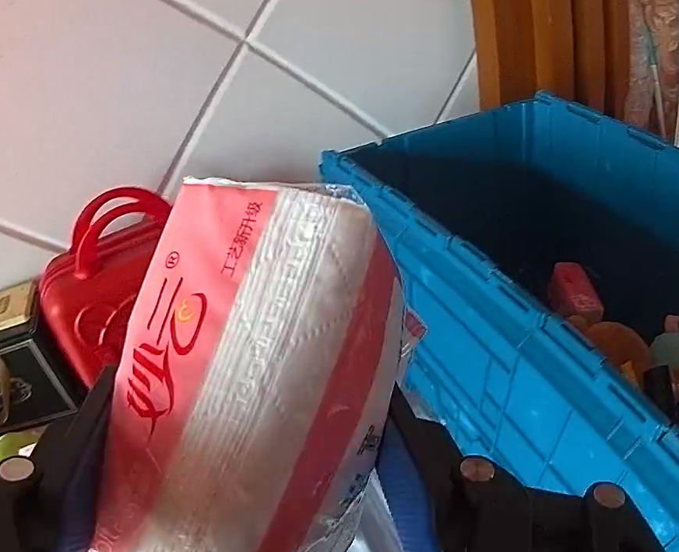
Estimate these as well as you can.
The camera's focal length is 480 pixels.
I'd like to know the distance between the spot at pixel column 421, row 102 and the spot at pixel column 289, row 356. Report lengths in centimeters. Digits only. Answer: 88.5
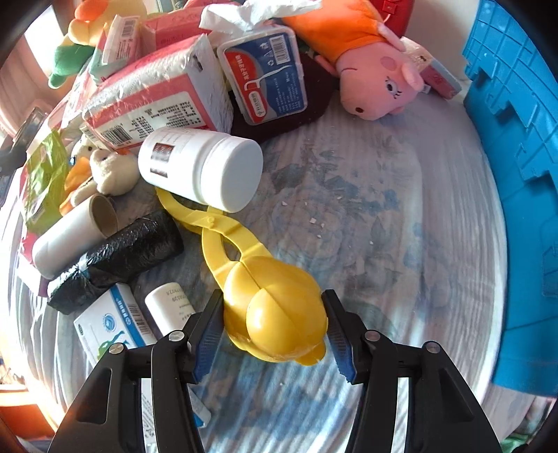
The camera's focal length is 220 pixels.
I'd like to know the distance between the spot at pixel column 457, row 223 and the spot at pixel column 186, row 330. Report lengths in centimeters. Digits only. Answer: 24.4
